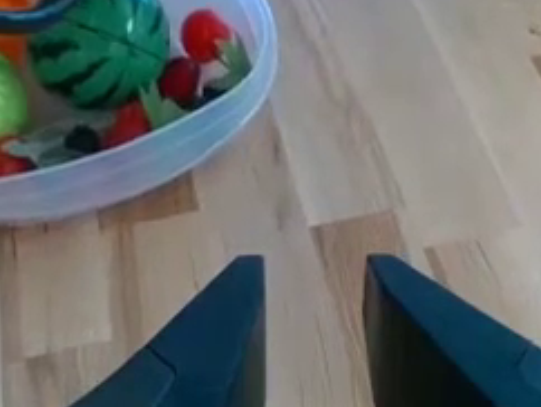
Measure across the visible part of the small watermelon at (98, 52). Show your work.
Physical span: about 5.7 cm
Edge pixels: (56, 93), (155, 0)
Span in the image = sqrt((155 - 56)^2 + (93 - 0)^2) = 136 px
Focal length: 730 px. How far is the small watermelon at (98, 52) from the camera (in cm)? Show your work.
Depth = focal length * physical span / span in the image = 730 * 5.7 / 136 = 30.6 cm
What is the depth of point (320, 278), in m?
0.301
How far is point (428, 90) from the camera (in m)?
0.359
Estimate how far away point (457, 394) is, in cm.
6.9
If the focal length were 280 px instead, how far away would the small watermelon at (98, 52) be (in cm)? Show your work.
Depth = focal length * physical span / span in the image = 280 * 5.7 / 136 = 11.7 cm
